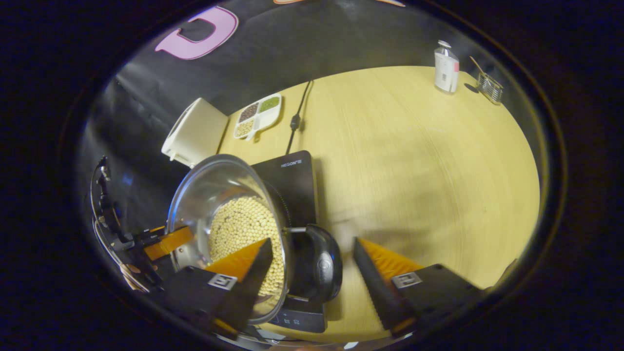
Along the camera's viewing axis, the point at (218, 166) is two hundred five millimetres out.
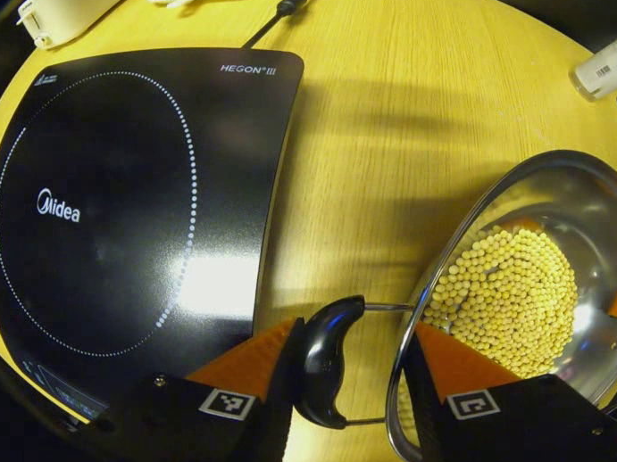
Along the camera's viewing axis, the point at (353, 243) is one hundred eighty-one millimetres out.
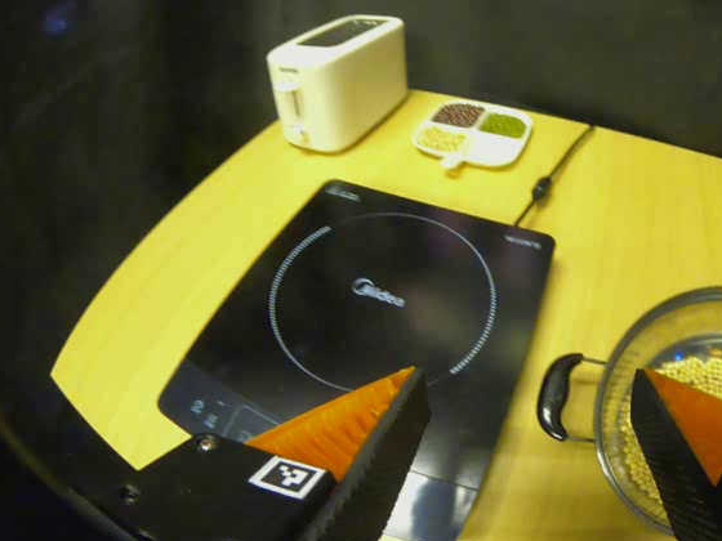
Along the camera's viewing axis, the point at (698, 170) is four hundred twenty-one millimetres out.
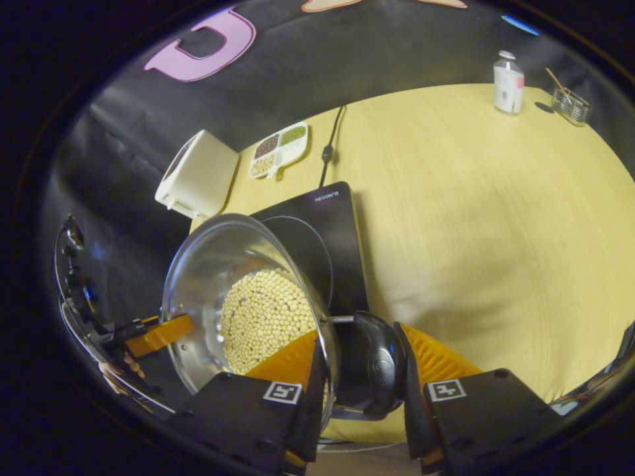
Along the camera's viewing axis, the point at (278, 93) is four hundred one millimetres out.
